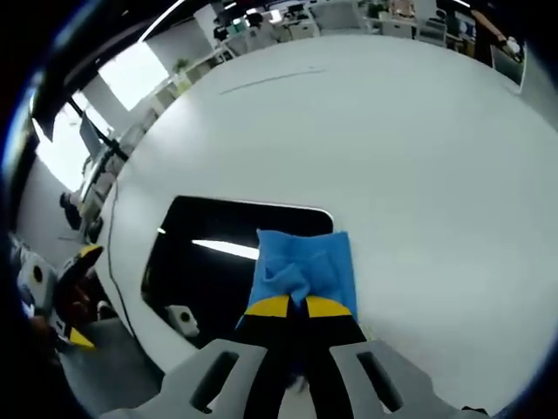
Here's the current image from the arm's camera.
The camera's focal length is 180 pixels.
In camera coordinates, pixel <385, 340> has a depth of 9.7 centimetres.
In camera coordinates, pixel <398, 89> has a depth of 21.6 centimetres.
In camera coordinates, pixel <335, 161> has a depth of 18.1 centimetres.
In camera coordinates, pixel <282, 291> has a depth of 10.4 centimetres.
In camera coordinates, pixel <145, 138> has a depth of 52.4 centimetres.
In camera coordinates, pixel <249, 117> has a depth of 27.8 centimetres.
